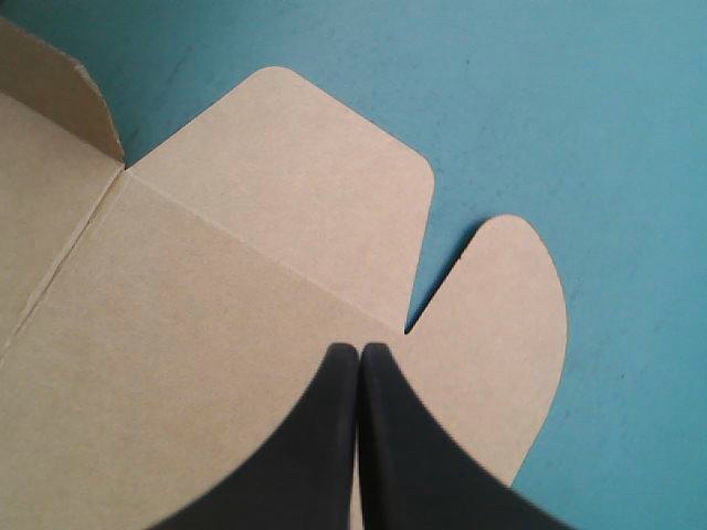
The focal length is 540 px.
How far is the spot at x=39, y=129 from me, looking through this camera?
28.9 centimetres.
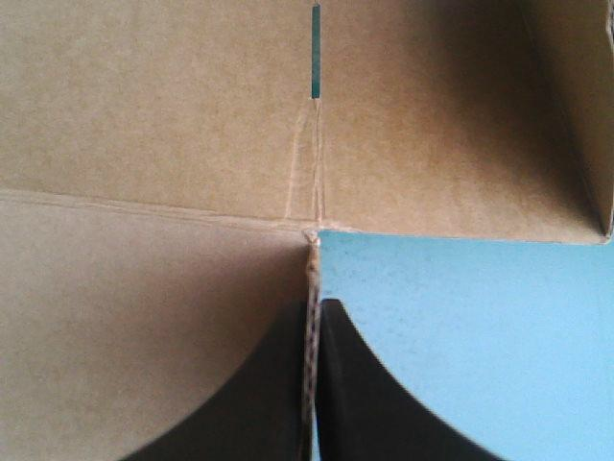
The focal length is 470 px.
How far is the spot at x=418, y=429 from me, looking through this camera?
6.7 centimetres.
